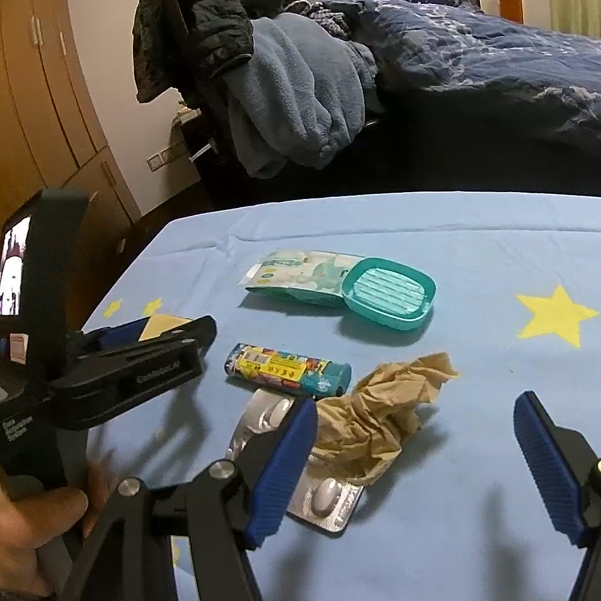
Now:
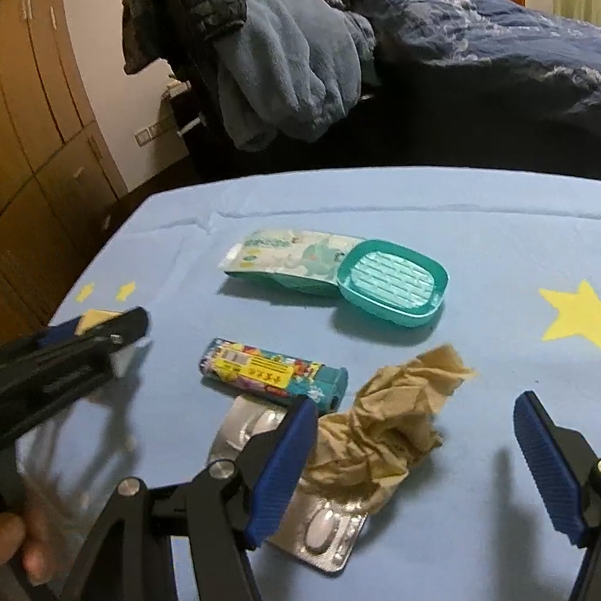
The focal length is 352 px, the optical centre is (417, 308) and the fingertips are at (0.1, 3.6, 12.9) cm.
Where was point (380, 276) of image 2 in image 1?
[378, 288]
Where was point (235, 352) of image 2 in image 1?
[256, 353]
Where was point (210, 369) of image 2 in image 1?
[234, 369]
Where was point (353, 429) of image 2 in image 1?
[360, 412]
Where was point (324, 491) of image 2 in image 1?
[328, 464]
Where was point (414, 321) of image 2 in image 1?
[407, 325]
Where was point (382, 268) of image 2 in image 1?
[380, 281]
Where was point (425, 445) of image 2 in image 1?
[412, 427]
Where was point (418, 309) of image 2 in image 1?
[410, 315]
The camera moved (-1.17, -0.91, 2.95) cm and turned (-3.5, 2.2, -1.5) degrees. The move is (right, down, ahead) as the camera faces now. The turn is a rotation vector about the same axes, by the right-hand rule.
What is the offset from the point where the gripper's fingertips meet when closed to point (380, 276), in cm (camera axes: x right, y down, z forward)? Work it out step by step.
In image 1: (378, 288)
Lens distortion: small
Corrected for the turn = (378, 288) rotated by (3.5, -2.2, 1.5) degrees = (365, 265)
Disparity in x = 365 - 380 = -15 px
Pixels from centre = 365 - 417 = -52 px
Depth = (focal length * move right - pixels from centre * move ahead) / disparity = (352 * (-1.17) - (-52) * 2.95) / (-15) = (-411.84 - (-153.4)) / (-15) = -258.44 / (-15) = 17.2 cm
Right of the camera = (x - centre x) * depth / focal length = (380 - 417) * 17.2 / 352 = -1.8 cm
Down from the camera = (y - centre y) * depth / focal length = (276 - 308) * 17.2 / 352 = -1.6 cm
From the fingertips = (right, down, depth) - fingertips = (-1.8, -1.6, 17.2) - (0.1, 3.6, 12.9) = (-1.9, -5.2, 4.3) cm
Between the fingers? no
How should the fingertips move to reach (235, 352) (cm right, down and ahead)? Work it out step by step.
In image 1: (256, 353)
Lens distortion: large, but it mostly cancels out here
Corrected for the turn = (256, 353) rotated by (3.5, -2.2, 1.5) degrees = (239, 327)
Disparity in y = 327 - 352 = -25 px
Pixels from centre = 327 - 308 = 19 px
Depth = (focal length * move down - pixels from centre * move ahead) / disparity = (352 * (-0.91) - 19 * 2.95) / (-25) = (-320.32 - 56.05) / (-25) = -376.37 / (-25) = 15.1 cm
Right of the camera: about -8.8 cm
Down from the camera: about 2.1 cm
From the fingertips = (right, down, depth) - fingertips = (-8.8, 2.1, 15.1) - (0.1, 3.6, 12.9) = (-8.9, -1.5, 2.2) cm
Between the fingers? no
